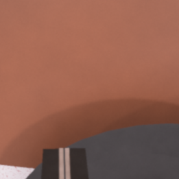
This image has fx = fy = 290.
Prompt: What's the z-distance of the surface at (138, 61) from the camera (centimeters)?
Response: It's about 16.8 cm away.

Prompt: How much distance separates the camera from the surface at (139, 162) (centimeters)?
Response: 21.1 cm, roughly.

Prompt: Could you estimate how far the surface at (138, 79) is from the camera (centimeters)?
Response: 17.5 cm from the camera.

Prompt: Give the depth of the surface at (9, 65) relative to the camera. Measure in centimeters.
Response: 16.4 cm, roughly.

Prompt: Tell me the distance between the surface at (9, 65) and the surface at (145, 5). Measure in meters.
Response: I'd say 0.081 m.

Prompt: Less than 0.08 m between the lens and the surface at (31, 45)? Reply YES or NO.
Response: NO.

